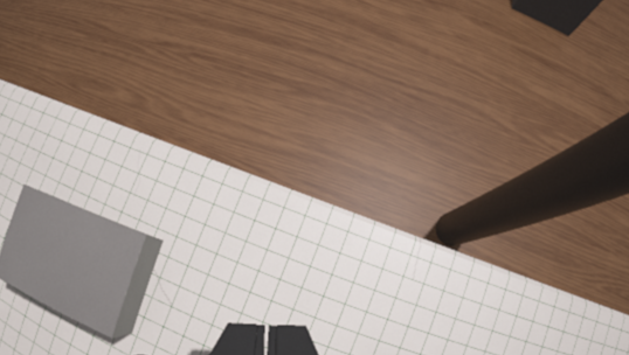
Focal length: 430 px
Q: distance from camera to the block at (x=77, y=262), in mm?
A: about 129 mm
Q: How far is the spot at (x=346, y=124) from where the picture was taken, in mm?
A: about 1151 mm
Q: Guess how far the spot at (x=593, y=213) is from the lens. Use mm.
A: about 1114 mm
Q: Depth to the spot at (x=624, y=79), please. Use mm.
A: about 1235 mm
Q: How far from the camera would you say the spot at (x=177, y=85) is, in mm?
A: about 1165 mm
